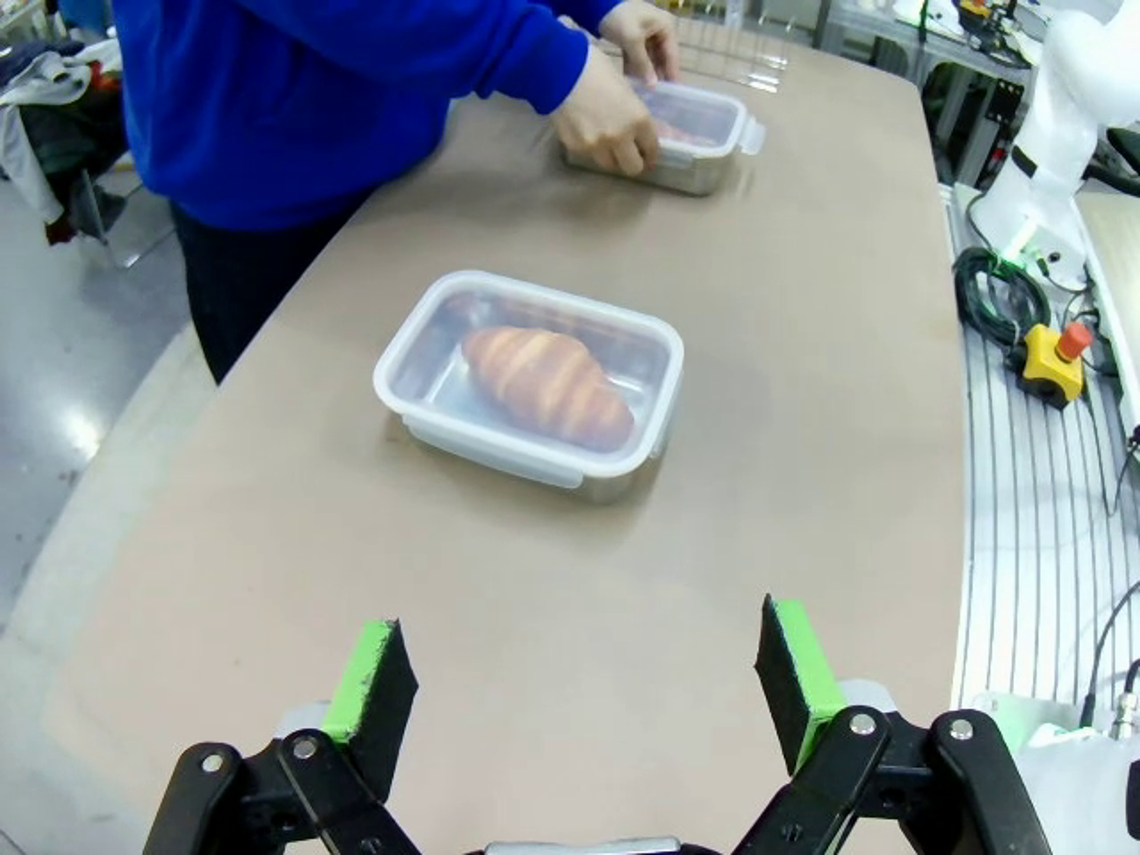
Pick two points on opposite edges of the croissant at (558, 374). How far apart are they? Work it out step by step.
Physical size ≈ 7.2 cm
Opposite edges: (516, 422), (584, 347)
Apparent size = √((584 − 516)² + (422 − 347)²) = 101 px
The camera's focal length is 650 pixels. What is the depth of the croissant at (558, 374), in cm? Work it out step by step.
Depth = focal length × physical size / apparent size = 650 × 7.2 / 101 = 46.3 cm
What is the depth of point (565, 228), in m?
0.588
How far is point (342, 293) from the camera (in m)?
0.540
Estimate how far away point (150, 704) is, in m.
0.344
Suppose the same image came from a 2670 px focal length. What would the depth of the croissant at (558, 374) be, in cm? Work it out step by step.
Depth = focal length × physical size / apparent size = 2670 × 7.2 / 101 = 190.3 cm
